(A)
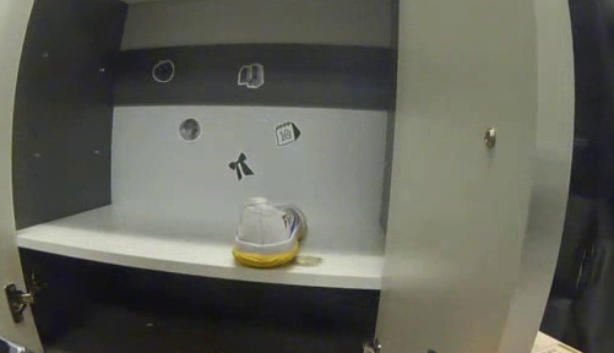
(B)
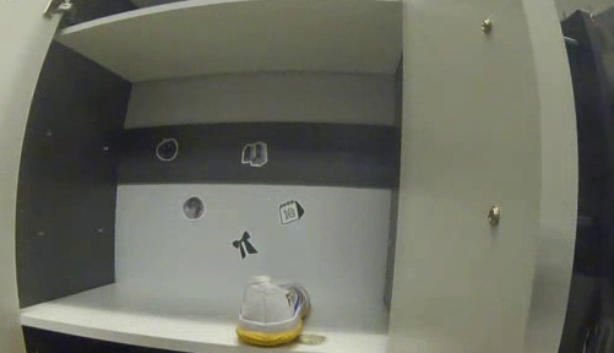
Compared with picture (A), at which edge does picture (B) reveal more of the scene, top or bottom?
top

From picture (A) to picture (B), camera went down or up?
up

